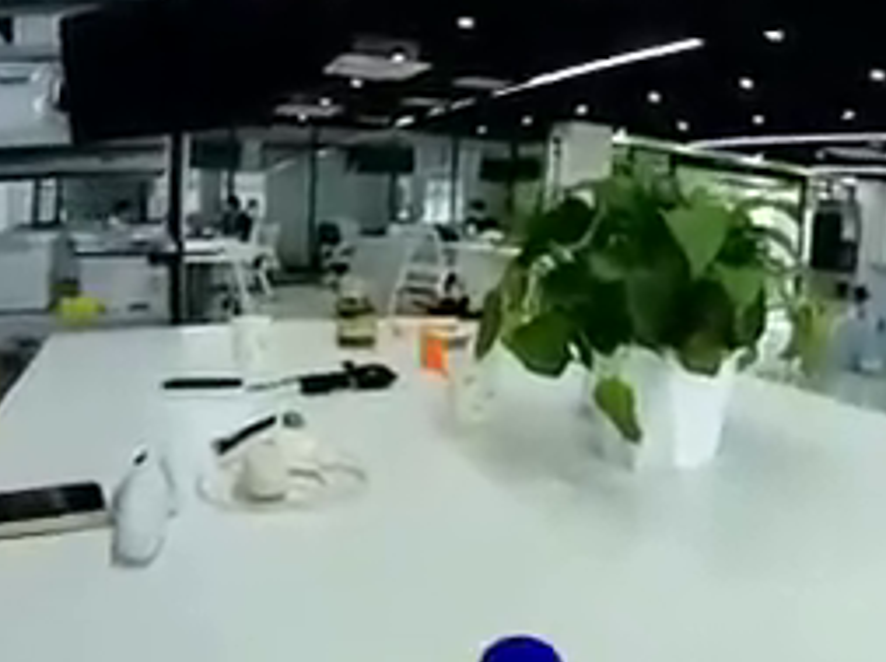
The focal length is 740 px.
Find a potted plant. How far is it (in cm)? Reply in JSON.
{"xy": [646, 278], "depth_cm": 63.9}
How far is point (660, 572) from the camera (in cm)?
52.3
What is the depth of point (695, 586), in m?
0.499
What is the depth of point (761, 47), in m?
4.609
